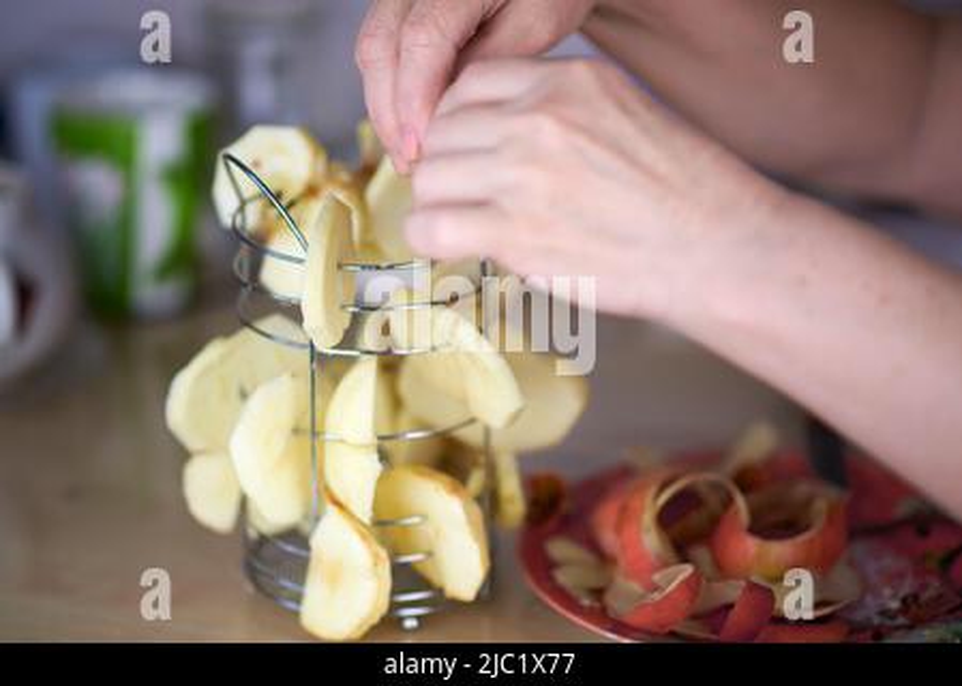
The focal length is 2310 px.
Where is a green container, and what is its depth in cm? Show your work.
Pixel: (136, 185)
Edges: (131, 69), (138, 318)
Apparent span = √((138 - 131)² + (318 - 69)²) = 249 px
True span ≈ 10.9 cm
Distance = focal length × true span / apparent span = 2310 × 10.9 / 249 = 101.1 cm
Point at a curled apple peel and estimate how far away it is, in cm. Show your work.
Pixel: (780, 532)
Edges: (712, 549), (845, 515)
Apparent span = √((845 - 712)² + (549 - 515)²) = 137 px
True span ≈ 4.5 cm
Distance = focal length × true span / apparent span = 2310 × 4.5 / 137 = 75.9 cm
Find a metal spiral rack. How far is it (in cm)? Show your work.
Pixel: (294, 545)
Edges: (238, 159), (401, 627)
Apparent span = √((401 - 238)² + (627 - 159)²) = 496 px
True span ≈ 16.5 cm
Distance = focal length × true span / apparent span = 2310 × 16.5 / 496 = 76.8 cm
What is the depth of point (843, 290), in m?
0.661
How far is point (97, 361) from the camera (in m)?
0.980
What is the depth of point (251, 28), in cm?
111.4
